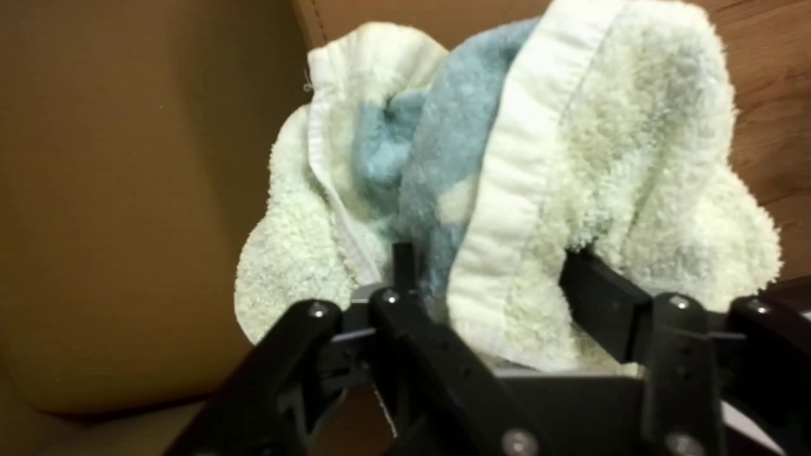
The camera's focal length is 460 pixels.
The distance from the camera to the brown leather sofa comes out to 43 centimetres.
